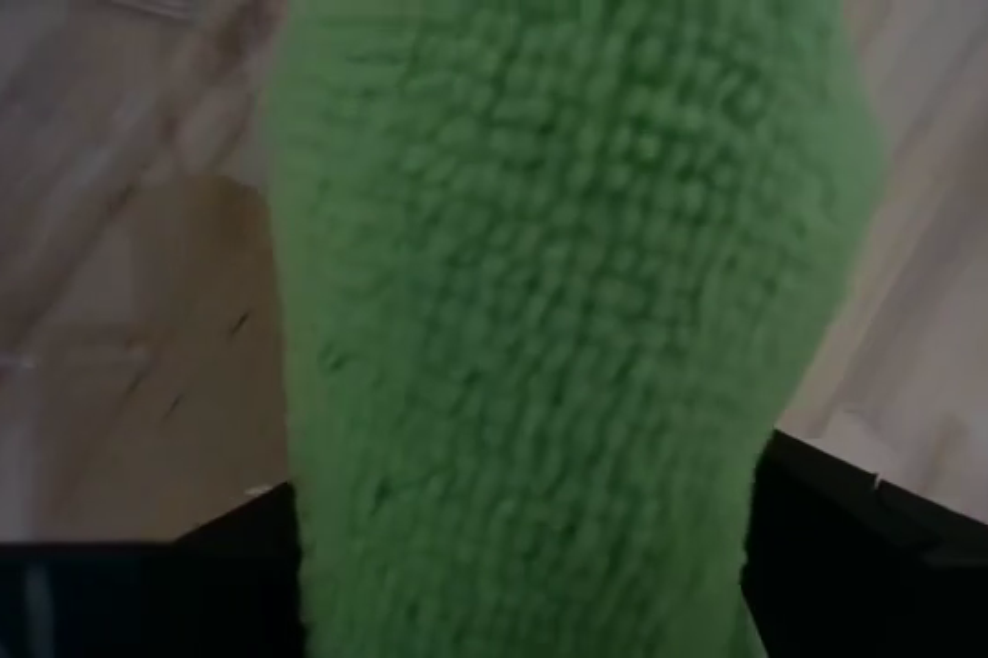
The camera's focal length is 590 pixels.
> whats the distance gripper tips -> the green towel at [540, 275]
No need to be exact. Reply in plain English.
The gap from the gripper tips to the green towel at [540, 275] is around 6cm.
